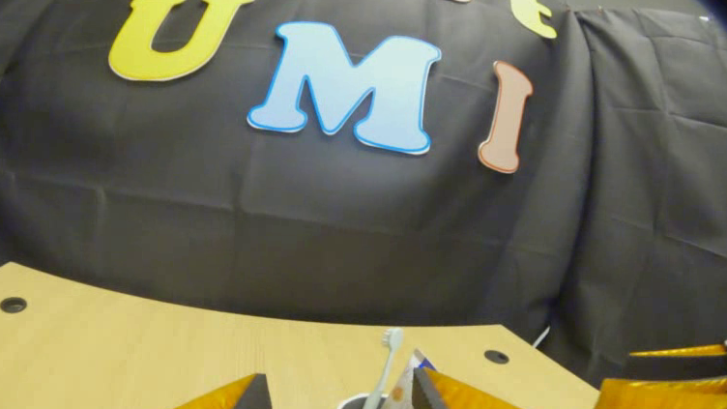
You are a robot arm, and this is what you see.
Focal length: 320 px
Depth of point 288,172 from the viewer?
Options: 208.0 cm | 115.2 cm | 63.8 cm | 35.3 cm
63.8 cm
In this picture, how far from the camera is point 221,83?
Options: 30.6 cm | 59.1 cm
59.1 cm
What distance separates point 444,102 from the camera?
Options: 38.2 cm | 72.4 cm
72.4 cm
